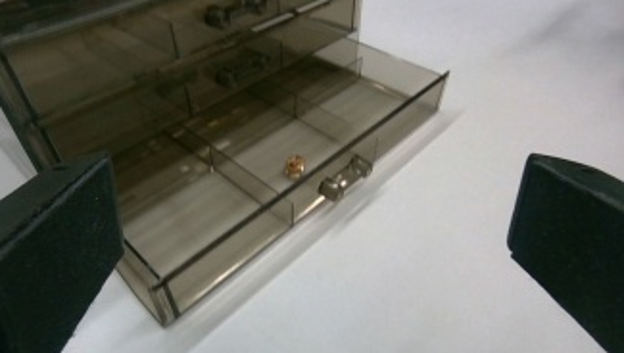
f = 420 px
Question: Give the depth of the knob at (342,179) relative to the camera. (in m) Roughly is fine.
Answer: 0.22 m

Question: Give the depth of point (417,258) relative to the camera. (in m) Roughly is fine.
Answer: 0.21 m

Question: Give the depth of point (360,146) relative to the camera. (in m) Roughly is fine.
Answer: 0.23 m

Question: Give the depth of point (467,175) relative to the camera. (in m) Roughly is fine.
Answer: 0.25 m

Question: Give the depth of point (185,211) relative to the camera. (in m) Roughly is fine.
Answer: 0.22 m

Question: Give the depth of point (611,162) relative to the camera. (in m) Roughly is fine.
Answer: 0.26 m

